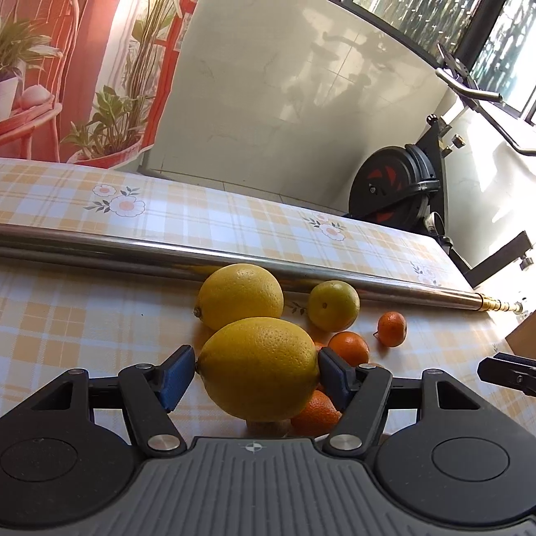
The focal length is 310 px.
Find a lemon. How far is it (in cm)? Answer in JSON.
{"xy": [259, 371], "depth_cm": 12.4}
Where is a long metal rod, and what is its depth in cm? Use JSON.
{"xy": [71, 248], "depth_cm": 20.5}
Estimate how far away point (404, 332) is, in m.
0.275
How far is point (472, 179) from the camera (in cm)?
104.6
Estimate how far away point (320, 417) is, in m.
0.178
